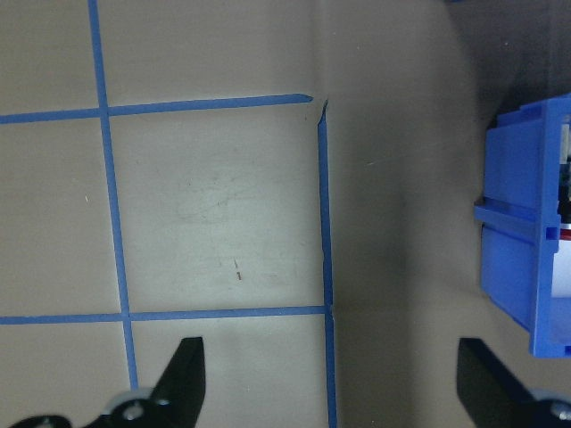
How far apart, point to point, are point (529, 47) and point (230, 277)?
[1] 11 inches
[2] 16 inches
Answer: [2] 16 inches
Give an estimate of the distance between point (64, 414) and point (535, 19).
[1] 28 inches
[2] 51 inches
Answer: [1] 28 inches
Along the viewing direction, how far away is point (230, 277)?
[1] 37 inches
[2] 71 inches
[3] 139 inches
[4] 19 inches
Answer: [4] 19 inches
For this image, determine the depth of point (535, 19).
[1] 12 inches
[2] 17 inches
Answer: [2] 17 inches
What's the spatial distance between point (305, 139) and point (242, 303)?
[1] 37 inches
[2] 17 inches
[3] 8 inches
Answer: [3] 8 inches
